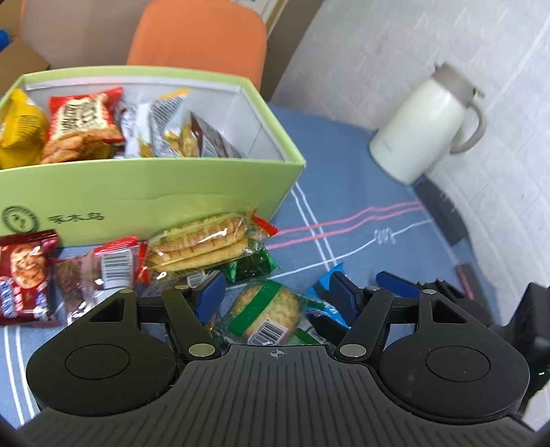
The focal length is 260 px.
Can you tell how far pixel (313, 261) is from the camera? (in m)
0.266 m

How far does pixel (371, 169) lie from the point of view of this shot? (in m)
0.463 m

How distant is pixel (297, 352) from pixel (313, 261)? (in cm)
20.8 cm

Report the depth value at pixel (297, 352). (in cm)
6.1 cm

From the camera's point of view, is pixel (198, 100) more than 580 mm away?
No

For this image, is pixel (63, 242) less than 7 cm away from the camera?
No

